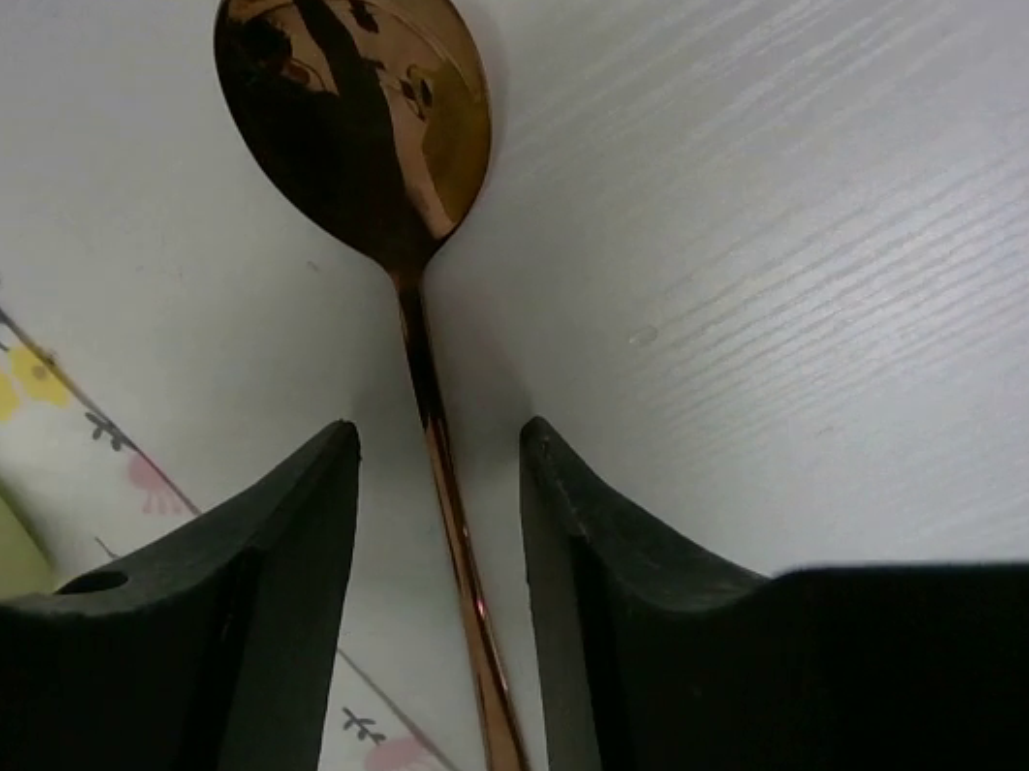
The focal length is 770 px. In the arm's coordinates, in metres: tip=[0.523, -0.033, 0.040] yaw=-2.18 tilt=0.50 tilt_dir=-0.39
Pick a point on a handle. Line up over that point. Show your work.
Handle: at (502, 739)
Going straight down, the gripper lands at: (439, 425)
Offset right in the image ≈ 0.013 m
Offset up in the image ≈ -0.093 m
Image right, in the arm's axes = (cos(yaw), sin(yaw)) = (cos(-2.18), sin(-2.18)) = (-0.572, -0.820)
Image up, in the arm's axes = (-sin(yaw), cos(yaw)) = (0.820, -0.572)
Move = offset right * image right + offset up * image up = 0.013 * (-0.572, -0.820) + (-0.093) * (0.820, -0.572) = (-0.084, 0.043) m
New position = tip + move = (0.523, -0.033) + (-0.084, 0.043) = (0.439, 0.010) m
Distance to move = sqrt((-0.084)^2 + 0.043^2) = 0.094 m
Lined up before moving (within 0.02 m)? 0.094 >= 0.02, so no
